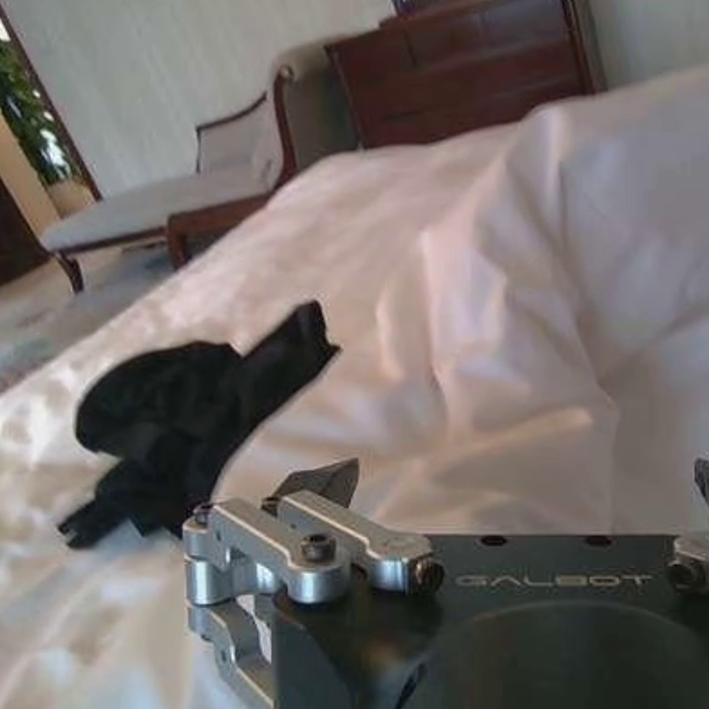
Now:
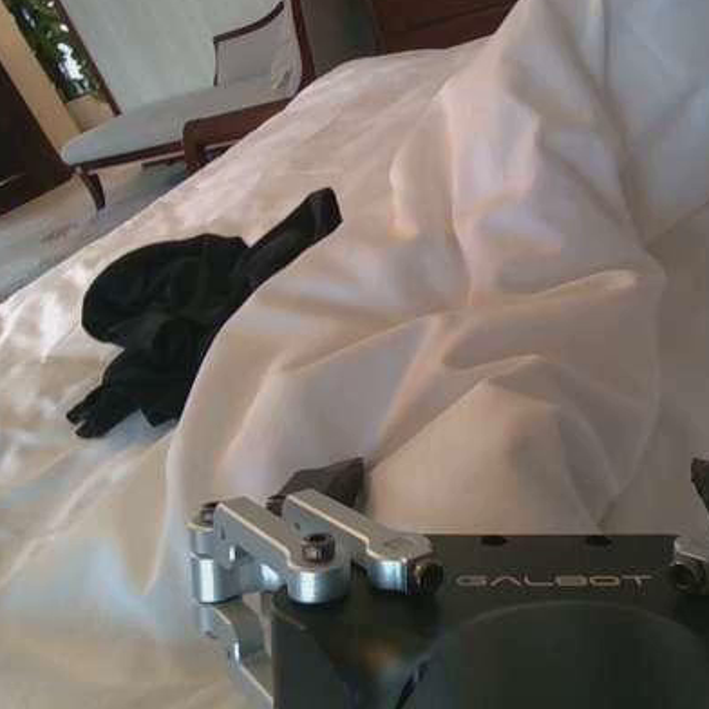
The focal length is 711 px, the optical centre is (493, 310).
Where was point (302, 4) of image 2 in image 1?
[285, 99]
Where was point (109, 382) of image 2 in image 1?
[103, 495]
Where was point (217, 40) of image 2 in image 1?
[200, 129]
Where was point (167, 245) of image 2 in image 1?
[159, 353]
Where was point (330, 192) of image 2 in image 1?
[316, 305]
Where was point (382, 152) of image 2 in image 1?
[363, 254]
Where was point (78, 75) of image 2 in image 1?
[60, 160]
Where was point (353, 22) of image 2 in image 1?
[333, 113]
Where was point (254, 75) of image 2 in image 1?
[235, 163]
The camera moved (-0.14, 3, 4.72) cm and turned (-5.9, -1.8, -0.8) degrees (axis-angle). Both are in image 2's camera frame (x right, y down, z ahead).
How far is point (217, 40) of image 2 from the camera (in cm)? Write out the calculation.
Same point in image 1: (200, 129)
Lens distortion: small
Without the rotation = (200, 129) rotated by (5.9, 1.8, 0.8) degrees = (220, 47)
Parallax in y = 47 − 40 = 7 px, too small to triangulate
Depth by eye ≈ 391.2 cm
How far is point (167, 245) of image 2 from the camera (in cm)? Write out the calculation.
Same point in image 1: (159, 353)
Lens distortion: small
Without the rotation = (159, 353) rotated by (5.9, 1.8, 0.8) degrees = (186, 275)
Parallax in y = 275 − 245 = 30 px
Pixels from centre = 275 − 310 = -35 px
Depth = (focal length × move down − pixels from centre × move ahead) / parallax = (711 × 3 − (-35) × 4.72) / 30 = (2133 − (-165.2)) / 30 = 2298.2 / 30 = 76.6 cm
